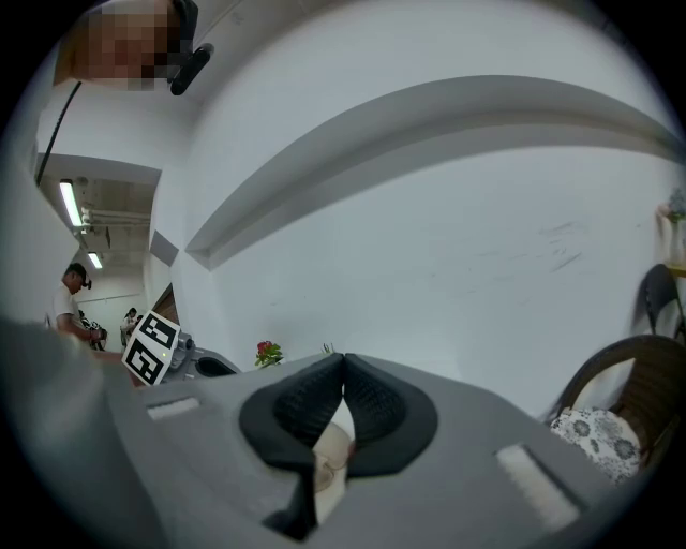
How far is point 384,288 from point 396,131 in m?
0.517

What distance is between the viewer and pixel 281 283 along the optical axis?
2.121 ft

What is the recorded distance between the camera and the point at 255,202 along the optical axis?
628 mm

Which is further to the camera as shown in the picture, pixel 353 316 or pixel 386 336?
pixel 353 316

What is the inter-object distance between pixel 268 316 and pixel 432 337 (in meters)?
0.669

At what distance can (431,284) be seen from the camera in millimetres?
427

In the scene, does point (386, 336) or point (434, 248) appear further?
point (386, 336)

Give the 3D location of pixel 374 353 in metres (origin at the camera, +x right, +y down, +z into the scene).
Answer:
(0.104, 0.268, 0.505)

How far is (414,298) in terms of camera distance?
44.8 centimetres

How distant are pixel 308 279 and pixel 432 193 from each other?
498 millimetres

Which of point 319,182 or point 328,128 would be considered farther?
point 319,182

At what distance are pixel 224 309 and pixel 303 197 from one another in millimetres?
844

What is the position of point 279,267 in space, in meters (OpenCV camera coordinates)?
(-0.268, -0.026, 0.645)

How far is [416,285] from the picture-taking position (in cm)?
44.3

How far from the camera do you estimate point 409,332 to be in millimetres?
457

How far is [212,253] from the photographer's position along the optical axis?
0.898 m

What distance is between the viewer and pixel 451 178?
37.6cm

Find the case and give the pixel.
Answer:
[329, 453]
